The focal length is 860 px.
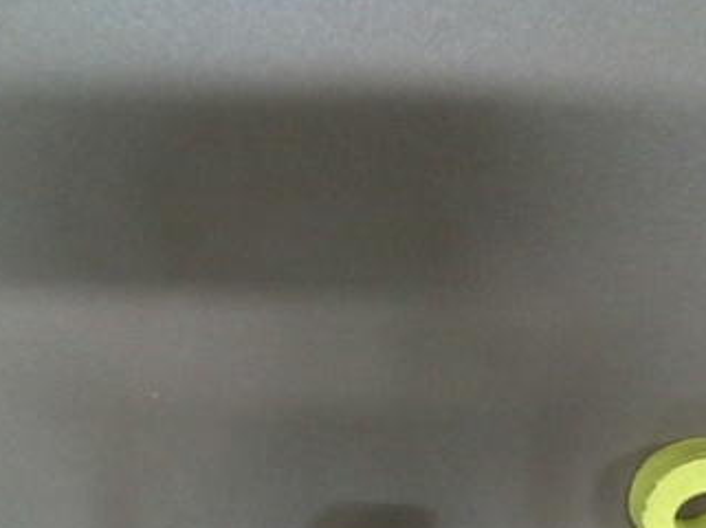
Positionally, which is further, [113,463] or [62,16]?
[113,463]

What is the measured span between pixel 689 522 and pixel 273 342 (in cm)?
8.6

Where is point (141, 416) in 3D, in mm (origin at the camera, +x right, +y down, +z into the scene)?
(-36, 26, 145)

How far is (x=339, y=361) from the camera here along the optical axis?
0.144 metres

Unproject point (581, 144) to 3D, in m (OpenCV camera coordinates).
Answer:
(0.036, -0.019, 0.136)

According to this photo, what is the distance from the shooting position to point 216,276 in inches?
5.46

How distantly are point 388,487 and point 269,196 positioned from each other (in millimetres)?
57

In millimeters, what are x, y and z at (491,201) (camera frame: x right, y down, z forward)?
(22, -10, 138)

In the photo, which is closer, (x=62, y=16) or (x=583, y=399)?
(x=62, y=16)

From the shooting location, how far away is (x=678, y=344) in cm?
14.7

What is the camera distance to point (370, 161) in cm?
13.5

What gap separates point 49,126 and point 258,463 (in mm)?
65

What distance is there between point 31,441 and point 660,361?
11.0 cm

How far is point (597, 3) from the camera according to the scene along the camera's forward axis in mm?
130

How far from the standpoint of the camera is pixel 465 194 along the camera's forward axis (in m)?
0.137

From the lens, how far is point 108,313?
139mm

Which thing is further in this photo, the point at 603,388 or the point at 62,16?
the point at 603,388

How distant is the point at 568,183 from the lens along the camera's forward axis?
0.137m

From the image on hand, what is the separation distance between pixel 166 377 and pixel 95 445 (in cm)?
1.8

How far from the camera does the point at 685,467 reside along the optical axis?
0.146 m

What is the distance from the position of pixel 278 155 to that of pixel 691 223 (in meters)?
0.069
